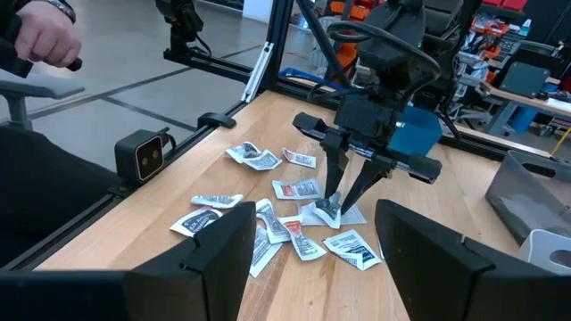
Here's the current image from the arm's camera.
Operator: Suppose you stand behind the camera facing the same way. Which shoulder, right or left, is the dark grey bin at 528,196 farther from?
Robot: left
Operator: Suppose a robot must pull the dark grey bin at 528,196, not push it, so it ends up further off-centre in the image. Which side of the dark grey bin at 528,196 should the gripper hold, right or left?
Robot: right
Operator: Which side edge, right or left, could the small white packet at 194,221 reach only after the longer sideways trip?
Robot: right
